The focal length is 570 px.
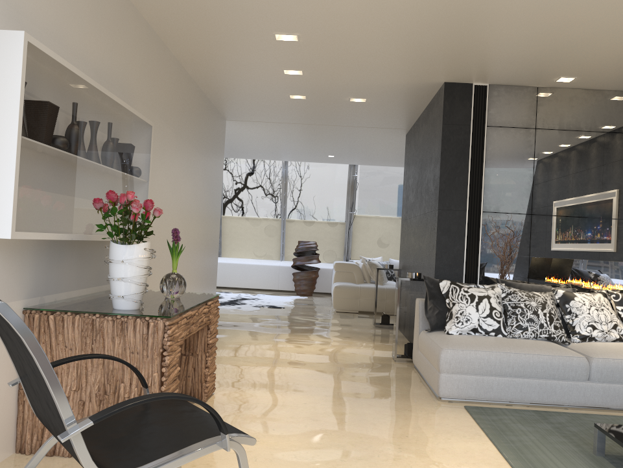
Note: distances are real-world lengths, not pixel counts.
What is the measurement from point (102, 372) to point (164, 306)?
0.54 m

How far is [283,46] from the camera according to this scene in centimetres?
510

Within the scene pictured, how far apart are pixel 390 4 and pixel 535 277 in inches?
126

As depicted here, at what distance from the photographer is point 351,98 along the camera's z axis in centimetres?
678

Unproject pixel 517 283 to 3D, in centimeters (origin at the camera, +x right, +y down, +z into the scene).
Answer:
(196, 47, 547)

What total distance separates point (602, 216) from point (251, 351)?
3863 millimetres

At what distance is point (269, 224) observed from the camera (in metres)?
13.8

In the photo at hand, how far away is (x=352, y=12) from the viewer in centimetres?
426

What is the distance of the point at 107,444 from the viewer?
6.93 ft

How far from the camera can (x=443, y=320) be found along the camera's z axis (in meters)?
5.18

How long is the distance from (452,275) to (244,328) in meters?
3.08

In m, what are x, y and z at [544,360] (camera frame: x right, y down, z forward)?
(1.80, 0.98, 4.44)

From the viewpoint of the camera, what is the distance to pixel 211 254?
25.8ft

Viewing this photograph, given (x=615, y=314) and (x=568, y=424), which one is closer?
(x=568, y=424)

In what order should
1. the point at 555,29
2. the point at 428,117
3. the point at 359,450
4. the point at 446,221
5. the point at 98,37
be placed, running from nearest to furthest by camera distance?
1. the point at 359,450
2. the point at 98,37
3. the point at 555,29
4. the point at 446,221
5. the point at 428,117

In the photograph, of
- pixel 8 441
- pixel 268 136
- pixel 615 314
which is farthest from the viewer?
pixel 268 136

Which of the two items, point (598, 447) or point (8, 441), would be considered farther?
point (598, 447)

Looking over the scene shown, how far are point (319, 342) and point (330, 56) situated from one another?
333cm

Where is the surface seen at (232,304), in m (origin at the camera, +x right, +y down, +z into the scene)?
(-1.42, 1.26, 10.37)

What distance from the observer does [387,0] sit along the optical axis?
404 cm

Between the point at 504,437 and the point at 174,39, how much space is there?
412cm

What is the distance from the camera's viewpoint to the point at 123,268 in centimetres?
309

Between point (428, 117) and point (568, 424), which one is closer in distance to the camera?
point (568, 424)
